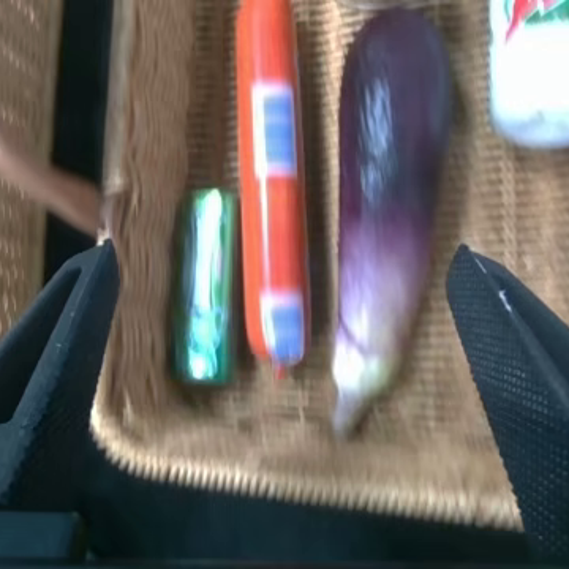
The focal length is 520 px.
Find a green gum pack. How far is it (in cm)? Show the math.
Position in the image: (206, 285)
Endpoints: (206, 188), (206, 384)
Apparent span = 384 - 188 = 196 px
Actual span ≈ 8.7 cm
Depth = focal length × actual span / apparent span = 520 × 8.7 / 196 = 23.1 cm
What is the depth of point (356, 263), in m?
0.197
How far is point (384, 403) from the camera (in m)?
0.221
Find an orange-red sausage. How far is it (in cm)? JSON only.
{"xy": [271, 174], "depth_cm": 21.7}
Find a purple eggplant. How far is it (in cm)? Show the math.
Position in the image: (389, 174)
Endpoints: (339, 219), (433, 229)
Apparent span = √((433 - 339)² + (229 - 219)²) = 95 px
Actual span ≈ 3.7 cm
Depth = focal length × actual span / apparent span = 520 × 3.7 / 95 = 20.3 cm
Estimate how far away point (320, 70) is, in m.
0.243
